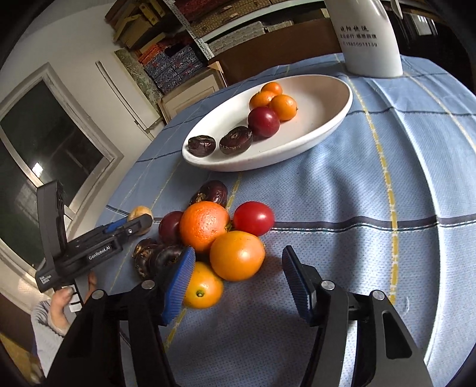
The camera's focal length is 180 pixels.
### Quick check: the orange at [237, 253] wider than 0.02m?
yes

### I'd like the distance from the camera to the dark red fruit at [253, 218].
roughly 13.8cm

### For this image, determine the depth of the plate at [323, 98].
roughly 22.2cm

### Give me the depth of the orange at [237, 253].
roughly 11.6cm

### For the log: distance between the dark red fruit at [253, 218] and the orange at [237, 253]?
roughly 3.3cm

